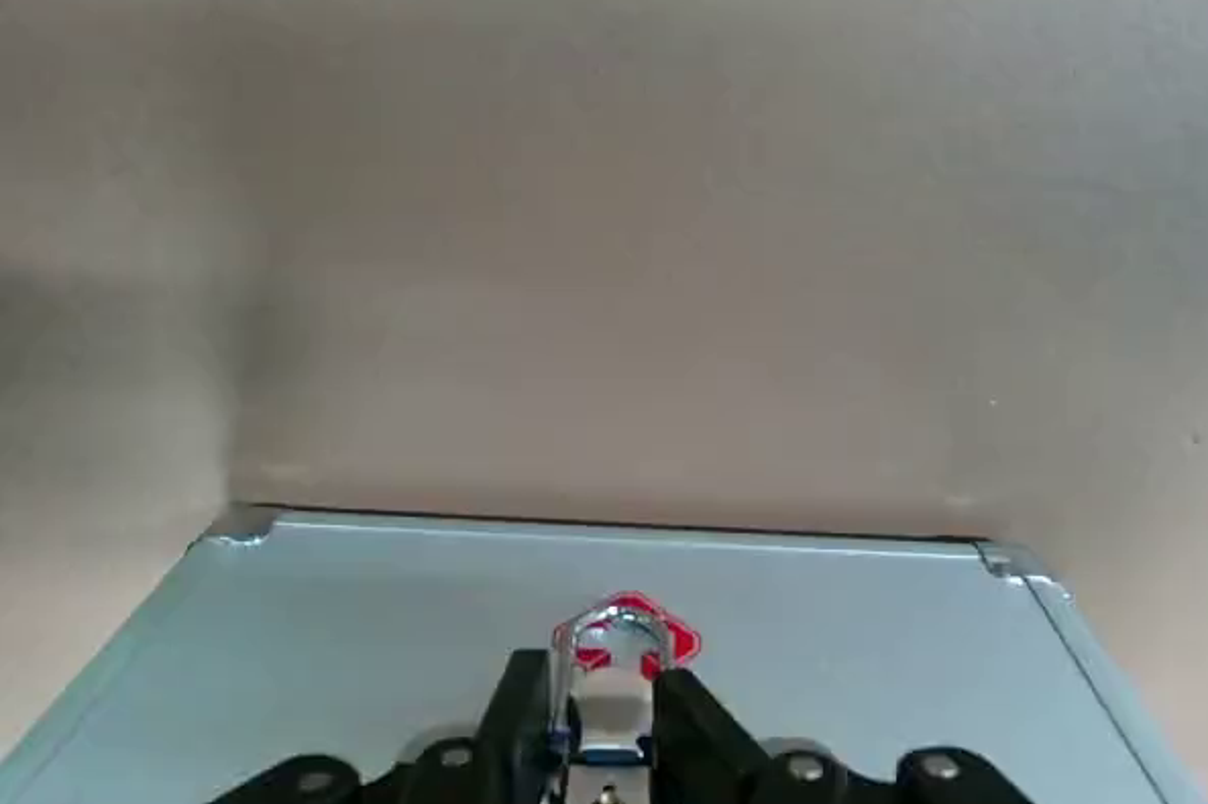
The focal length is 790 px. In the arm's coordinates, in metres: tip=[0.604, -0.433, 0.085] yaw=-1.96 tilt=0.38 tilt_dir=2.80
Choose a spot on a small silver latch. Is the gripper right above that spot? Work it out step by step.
Small silver latch: at (608, 743)
Spot straight below the gripper: (613, 694)
Offset right in the picture ≈ -0.001 m
Offset up in the picture ≈ -0.003 m
Picture right, in the arm's axes = (cos(yaw), sin(yaw)) = (cos(-1.96), sin(-1.96)) = (-0.379, -0.925)
Picture up, in the arm's axes = (-sin(yaw), cos(yaw)) = (0.925, -0.379)
Move = offset right × picture right + offset up × picture up = -0.001 × (-0.379, -0.925) + (-0.003) × (0.925, -0.379) = (-0.002, 0.002) m
Target = tip + move = (0.604, -0.433) + (-0.002, 0.002) = (0.602, -0.431) m
Distance to move = √((-0.002)² + 0.002²) = 0.003 m
Lined up (within 0.02 m)? 0.003 < 0.02, so yes
